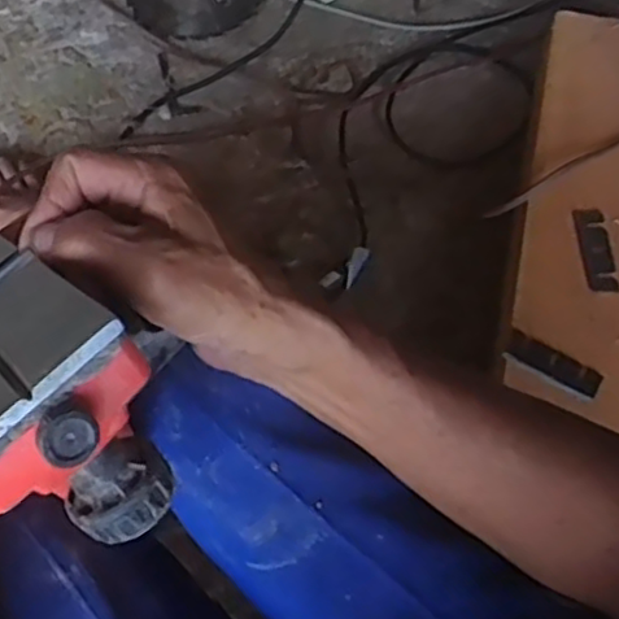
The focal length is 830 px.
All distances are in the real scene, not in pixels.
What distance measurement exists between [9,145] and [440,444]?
0.68m

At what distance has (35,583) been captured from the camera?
38.1cm

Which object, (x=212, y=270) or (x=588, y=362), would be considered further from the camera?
(x=588, y=362)

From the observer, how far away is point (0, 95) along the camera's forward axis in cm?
90.7

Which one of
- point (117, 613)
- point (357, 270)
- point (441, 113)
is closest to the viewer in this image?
point (117, 613)

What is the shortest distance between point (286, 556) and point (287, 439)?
0.184 feet

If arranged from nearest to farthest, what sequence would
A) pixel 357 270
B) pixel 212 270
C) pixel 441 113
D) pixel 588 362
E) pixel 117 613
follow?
pixel 212 270 < pixel 117 613 < pixel 588 362 < pixel 357 270 < pixel 441 113

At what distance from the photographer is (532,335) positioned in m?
0.74

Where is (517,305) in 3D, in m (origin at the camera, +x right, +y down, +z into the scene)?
(0.182, -0.003, 0.743)

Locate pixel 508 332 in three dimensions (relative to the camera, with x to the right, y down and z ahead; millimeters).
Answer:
(173, 20, 737)

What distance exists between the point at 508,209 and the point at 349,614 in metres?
0.50

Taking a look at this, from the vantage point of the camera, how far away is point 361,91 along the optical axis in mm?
919

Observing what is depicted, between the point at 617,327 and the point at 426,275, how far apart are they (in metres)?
0.18

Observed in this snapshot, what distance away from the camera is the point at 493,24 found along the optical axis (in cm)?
96.1

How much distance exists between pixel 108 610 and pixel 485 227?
1.840 feet

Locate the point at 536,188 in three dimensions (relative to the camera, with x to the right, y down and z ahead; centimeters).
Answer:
(21.2, -11.3, 79.3)

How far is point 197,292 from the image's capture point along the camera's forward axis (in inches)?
13.15

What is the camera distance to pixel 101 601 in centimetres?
38.8

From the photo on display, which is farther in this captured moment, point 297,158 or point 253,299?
point 297,158

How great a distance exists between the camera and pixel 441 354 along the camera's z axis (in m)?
0.81

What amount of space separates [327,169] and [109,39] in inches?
11.83

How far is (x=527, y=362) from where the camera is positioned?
72.2cm
